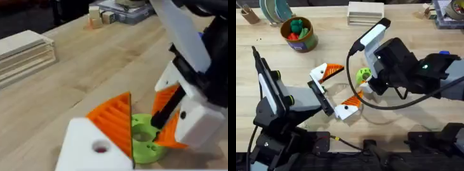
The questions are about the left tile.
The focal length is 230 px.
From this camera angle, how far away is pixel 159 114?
316 mm

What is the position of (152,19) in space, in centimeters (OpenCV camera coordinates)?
(13.2, -22.4, 78.0)

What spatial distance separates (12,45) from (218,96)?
0.460 meters

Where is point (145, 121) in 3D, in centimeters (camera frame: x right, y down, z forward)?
(5.1, 5.9, 37.1)

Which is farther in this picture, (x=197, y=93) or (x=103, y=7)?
(x=103, y=7)

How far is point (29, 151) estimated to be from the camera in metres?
0.363

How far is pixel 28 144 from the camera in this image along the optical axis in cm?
37.3

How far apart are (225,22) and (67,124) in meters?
0.290

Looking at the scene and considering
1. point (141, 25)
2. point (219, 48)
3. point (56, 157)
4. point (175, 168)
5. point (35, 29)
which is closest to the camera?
point (219, 48)

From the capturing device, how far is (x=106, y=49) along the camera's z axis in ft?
2.032

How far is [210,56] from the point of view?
0.249 meters

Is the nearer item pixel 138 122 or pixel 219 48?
pixel 219 48

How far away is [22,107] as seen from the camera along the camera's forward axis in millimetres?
446

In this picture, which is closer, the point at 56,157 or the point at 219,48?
the point at 219,48

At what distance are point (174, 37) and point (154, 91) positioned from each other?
247 mm

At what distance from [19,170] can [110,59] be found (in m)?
0.323

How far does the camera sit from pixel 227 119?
0.390 meters

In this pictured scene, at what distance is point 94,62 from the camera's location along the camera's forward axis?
0.567m

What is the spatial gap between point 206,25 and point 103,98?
1.530ft

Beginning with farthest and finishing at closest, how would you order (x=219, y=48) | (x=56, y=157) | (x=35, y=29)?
(x=35, y=29) → (x=56, y=157) → (x=219, y=48)

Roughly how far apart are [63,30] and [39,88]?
293 millimetres

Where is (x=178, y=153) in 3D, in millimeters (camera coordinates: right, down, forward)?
(97, 103, 341)

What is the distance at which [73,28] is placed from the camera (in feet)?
2.438
